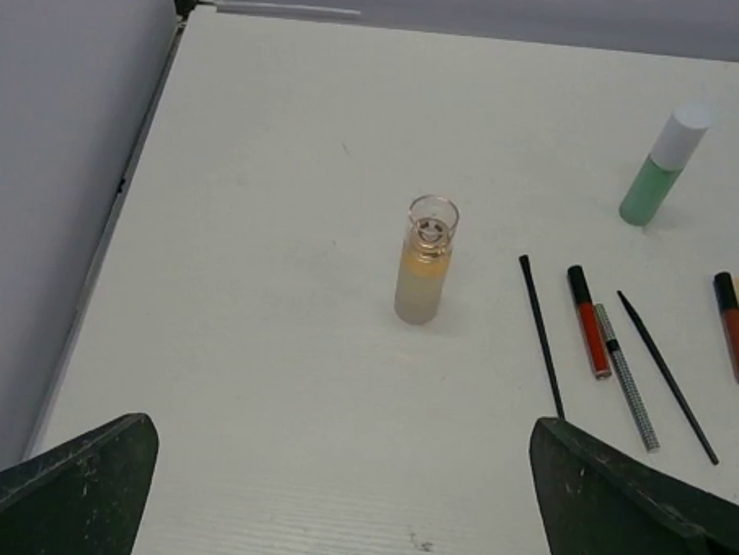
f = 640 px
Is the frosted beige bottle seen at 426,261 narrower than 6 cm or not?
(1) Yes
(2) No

1

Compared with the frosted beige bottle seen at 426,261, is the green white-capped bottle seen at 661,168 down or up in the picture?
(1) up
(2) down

1

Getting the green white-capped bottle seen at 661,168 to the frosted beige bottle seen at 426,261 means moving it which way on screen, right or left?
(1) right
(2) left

2

